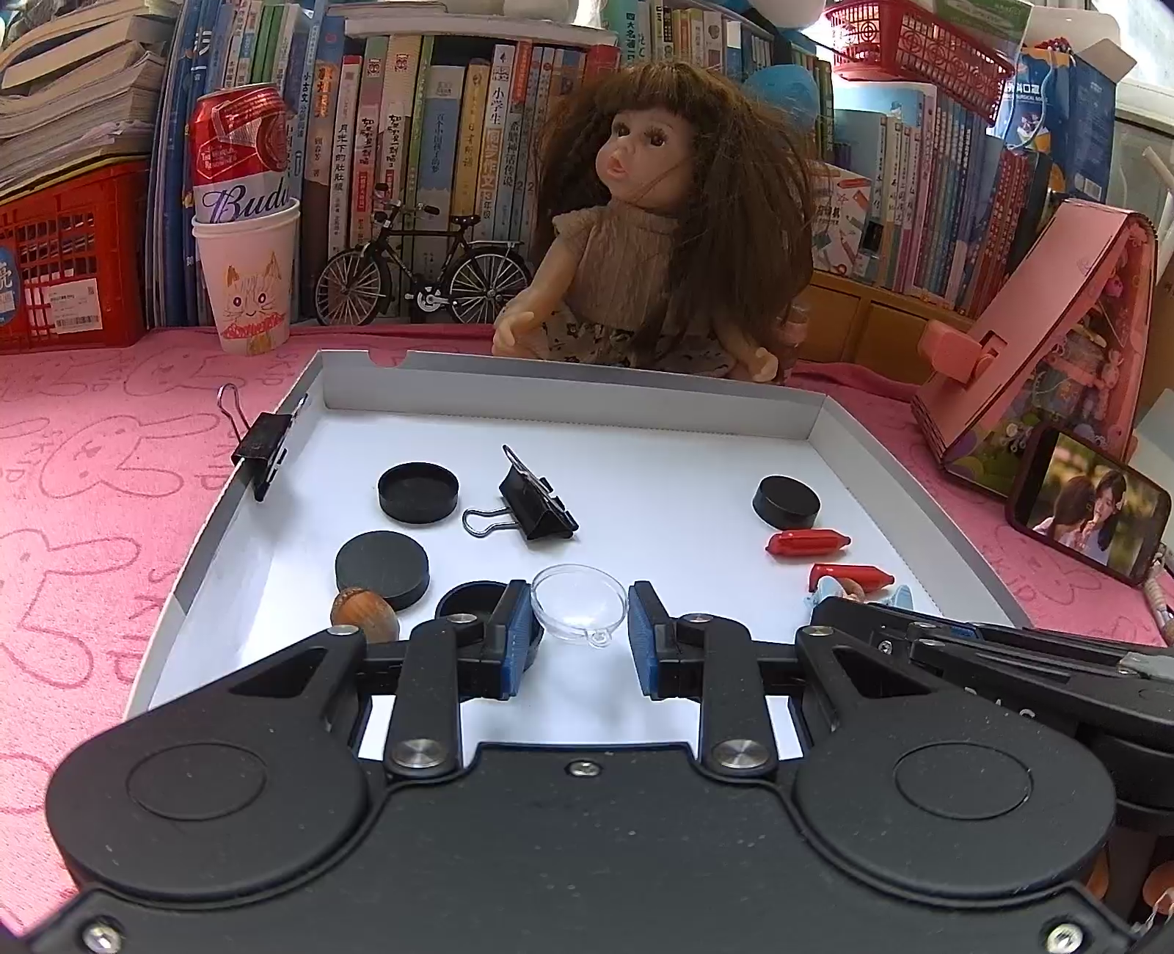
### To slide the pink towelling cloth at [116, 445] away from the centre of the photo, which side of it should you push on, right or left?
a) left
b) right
b) right

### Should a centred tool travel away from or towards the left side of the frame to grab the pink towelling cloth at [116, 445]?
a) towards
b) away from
a) towards

